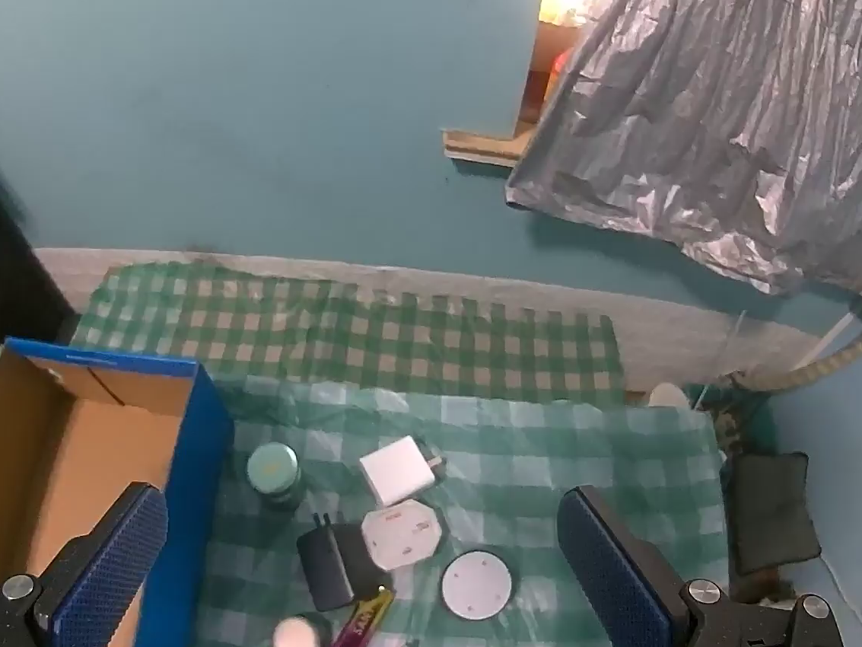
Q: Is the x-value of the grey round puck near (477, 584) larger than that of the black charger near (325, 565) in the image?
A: Yes
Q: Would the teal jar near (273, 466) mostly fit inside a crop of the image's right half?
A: No
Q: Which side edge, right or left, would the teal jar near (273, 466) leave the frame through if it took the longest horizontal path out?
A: Right
